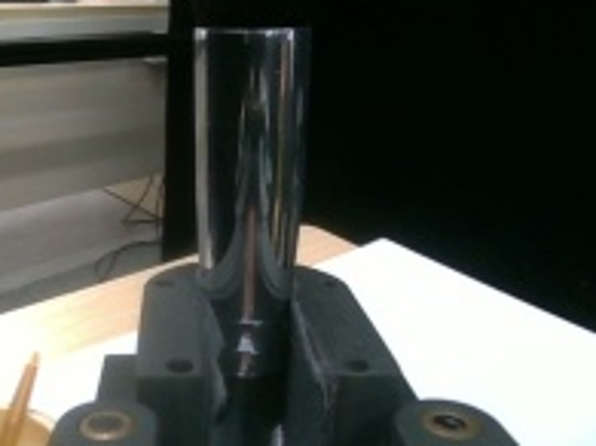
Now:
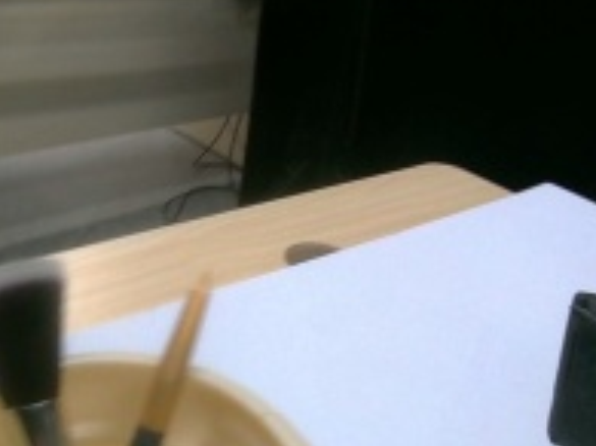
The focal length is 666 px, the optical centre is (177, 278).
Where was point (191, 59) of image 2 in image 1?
[112, 127]
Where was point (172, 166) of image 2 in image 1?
[103, 225]
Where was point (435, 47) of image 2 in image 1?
[324, 112]
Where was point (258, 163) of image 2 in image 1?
[177, 221]
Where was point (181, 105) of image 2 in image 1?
[106, 169]
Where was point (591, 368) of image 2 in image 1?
on the gripper
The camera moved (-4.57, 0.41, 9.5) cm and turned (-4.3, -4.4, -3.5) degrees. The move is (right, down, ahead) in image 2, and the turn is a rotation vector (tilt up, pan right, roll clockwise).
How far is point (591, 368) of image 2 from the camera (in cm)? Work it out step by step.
In image 1: it moves with the camera, so can't triangulate
Estimated depth: about 8.3 cm
